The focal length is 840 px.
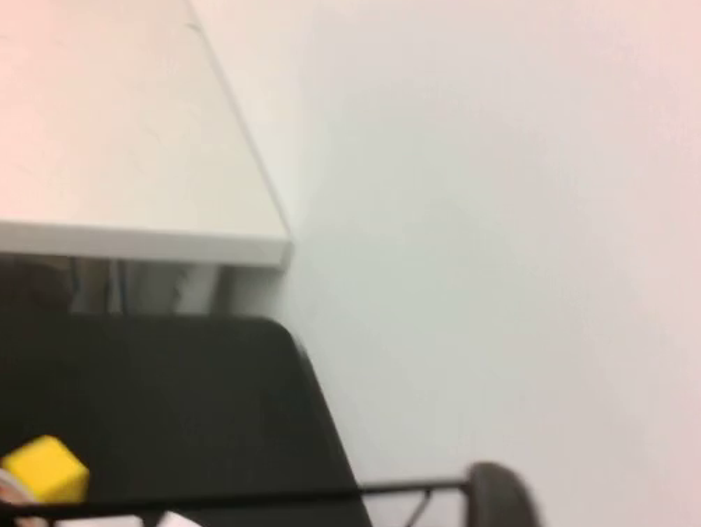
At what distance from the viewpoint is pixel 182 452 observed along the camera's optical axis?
0.616 meters

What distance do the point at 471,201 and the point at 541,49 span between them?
0.356 ft

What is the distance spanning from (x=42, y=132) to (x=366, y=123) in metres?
0.351

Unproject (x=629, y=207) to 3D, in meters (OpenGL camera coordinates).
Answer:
(0.140, 0.028, -0.437)

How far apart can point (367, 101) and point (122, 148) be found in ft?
0.977

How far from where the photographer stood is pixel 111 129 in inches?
34.74

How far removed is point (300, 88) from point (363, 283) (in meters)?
0.228

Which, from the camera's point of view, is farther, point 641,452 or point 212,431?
point 212,431

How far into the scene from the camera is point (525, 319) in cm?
51.5

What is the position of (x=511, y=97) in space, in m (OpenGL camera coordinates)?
(0.097, 0.100, -0.524)

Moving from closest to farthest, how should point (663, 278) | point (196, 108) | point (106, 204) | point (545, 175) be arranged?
point (663, 278) → point (545, 175) → point (106, 204) → point (196, 108)

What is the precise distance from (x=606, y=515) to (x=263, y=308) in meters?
0.507

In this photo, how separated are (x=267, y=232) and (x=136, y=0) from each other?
48.5 centimetres

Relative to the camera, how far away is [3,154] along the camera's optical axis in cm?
79.6

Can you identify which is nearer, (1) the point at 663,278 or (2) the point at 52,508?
(1) the point at 663,278

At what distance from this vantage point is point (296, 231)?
825 mm

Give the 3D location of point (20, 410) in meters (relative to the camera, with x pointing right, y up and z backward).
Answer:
(-0.238, -0.106, -0.600)

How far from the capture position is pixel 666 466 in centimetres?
42.1

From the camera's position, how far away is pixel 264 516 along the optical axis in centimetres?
59.5

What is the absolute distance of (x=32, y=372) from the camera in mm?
629

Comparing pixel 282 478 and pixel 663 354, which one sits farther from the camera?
pixel 282 478

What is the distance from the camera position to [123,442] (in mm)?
606

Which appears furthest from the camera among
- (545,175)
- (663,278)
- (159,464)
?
(159,464)
